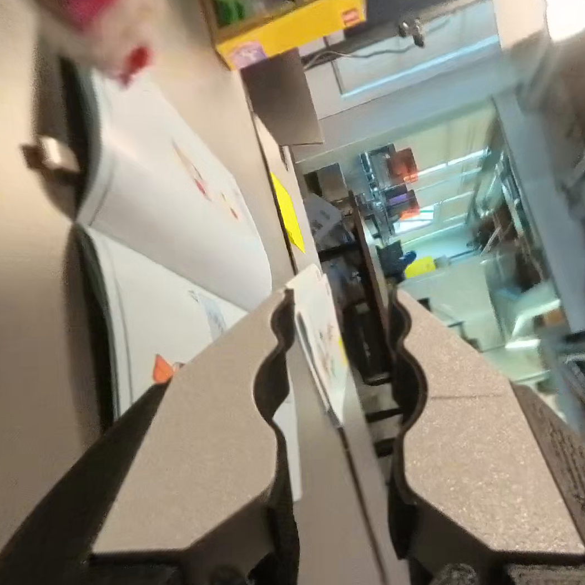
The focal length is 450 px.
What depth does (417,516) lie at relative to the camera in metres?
0.07

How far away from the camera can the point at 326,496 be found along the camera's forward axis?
338 millimetres

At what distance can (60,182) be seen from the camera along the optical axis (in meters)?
0.17

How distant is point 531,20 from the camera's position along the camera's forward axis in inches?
28.46

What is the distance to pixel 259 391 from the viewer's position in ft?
0.31

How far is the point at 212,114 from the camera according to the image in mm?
380

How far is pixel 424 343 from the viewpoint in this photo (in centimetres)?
10.3

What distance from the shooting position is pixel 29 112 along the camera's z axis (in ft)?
0.57

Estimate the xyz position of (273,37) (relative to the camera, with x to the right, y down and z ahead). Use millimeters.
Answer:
(-13, -236, 453)

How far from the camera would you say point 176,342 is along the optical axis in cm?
19.2
